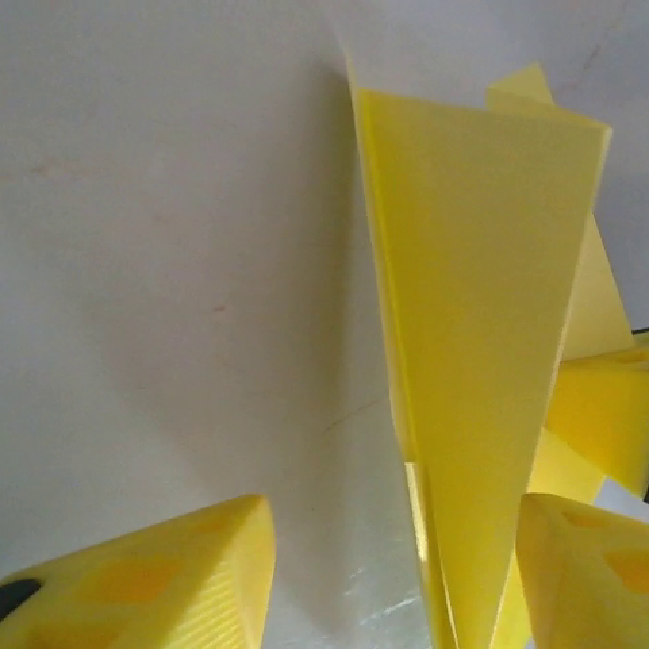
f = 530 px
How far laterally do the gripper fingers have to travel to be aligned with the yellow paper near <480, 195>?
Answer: Roughly 16 millimeters to the right for the yellow paper near <480, 195>.
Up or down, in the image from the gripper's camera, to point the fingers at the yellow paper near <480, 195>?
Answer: Up, in its own frame.
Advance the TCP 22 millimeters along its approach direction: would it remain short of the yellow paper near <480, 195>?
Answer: Yes.
